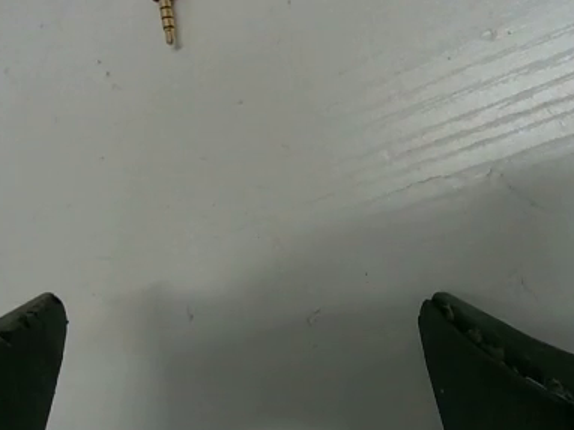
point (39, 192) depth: 0.19 m
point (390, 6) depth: 0.14 m
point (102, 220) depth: 0.18 m
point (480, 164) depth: 0.14 m
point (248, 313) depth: 0.16 m
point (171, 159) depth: 0.17 m
